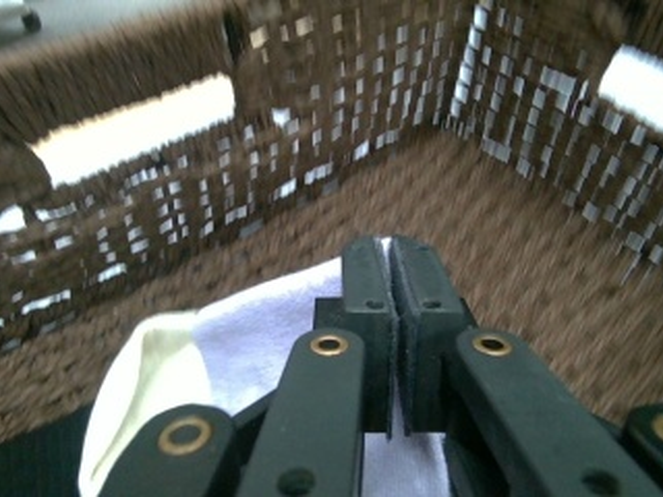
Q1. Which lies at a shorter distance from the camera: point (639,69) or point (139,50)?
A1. point (139,50)

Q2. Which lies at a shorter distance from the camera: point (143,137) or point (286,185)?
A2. point (143,137)

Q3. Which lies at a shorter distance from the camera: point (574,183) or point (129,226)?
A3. point (129,226)

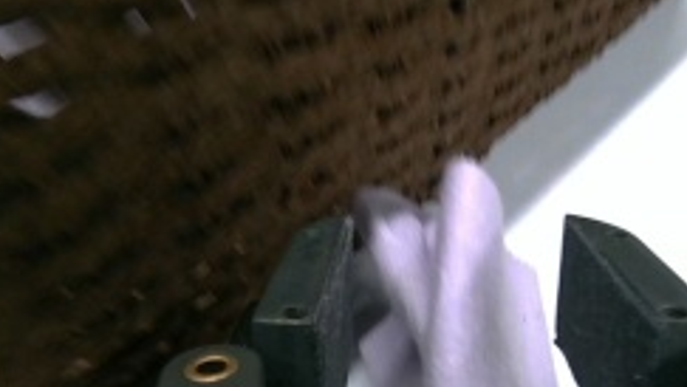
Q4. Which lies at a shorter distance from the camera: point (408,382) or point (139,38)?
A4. point (139,38)

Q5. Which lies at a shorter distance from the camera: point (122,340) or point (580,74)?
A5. point (122,340)

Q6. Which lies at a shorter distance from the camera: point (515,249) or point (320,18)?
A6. point (320,18)

